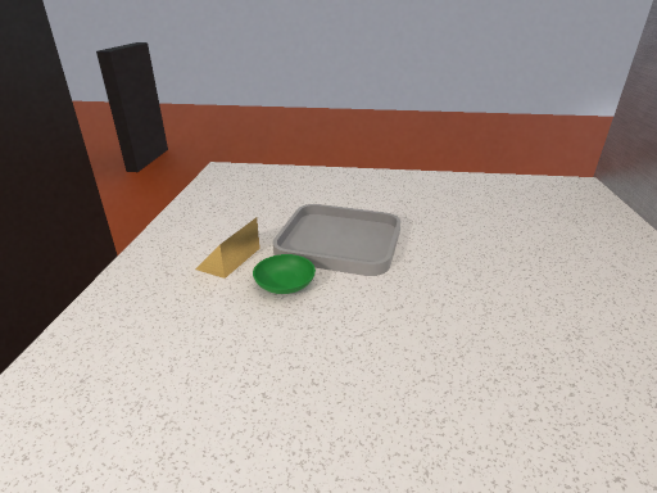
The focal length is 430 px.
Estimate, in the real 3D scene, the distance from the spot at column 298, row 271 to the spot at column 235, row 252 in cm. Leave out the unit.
10.0
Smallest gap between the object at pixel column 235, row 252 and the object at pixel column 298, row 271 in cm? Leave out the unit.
4.3
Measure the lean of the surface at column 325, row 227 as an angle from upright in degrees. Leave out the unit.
90
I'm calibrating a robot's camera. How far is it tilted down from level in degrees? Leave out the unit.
31
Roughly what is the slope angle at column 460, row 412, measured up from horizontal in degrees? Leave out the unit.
0
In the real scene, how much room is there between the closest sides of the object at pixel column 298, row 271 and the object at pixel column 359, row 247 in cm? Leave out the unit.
0.8
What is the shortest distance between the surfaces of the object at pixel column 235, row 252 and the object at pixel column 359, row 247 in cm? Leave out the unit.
2.5
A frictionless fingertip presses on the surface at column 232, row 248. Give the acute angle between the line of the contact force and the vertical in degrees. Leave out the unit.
90
